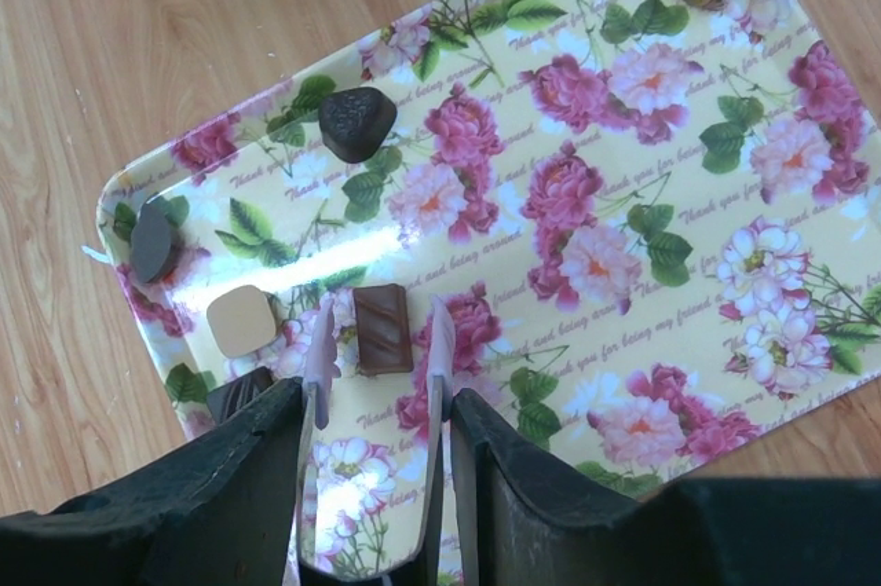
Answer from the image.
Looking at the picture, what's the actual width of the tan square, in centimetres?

2.7 centimeters

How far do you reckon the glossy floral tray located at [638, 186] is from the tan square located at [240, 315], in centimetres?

17.4 centimeters

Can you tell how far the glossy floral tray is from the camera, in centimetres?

24.3 centimeters

